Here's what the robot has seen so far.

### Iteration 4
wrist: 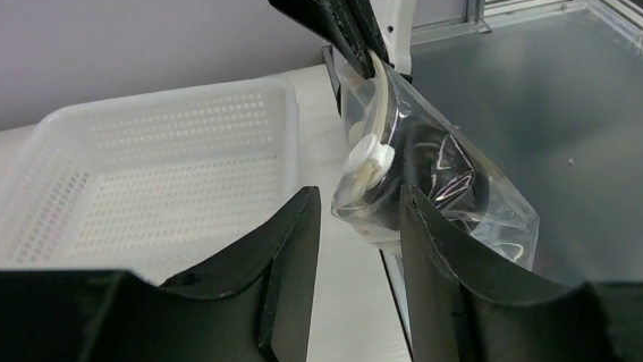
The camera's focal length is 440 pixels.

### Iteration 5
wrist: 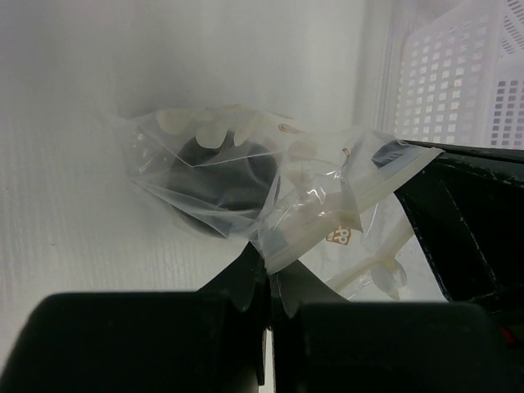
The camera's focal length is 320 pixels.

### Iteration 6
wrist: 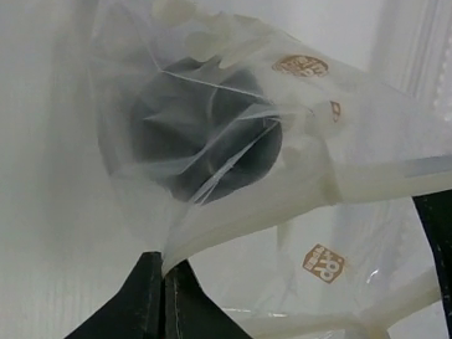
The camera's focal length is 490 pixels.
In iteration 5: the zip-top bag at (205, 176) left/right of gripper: Left
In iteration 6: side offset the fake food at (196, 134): Right: 0.6 inches
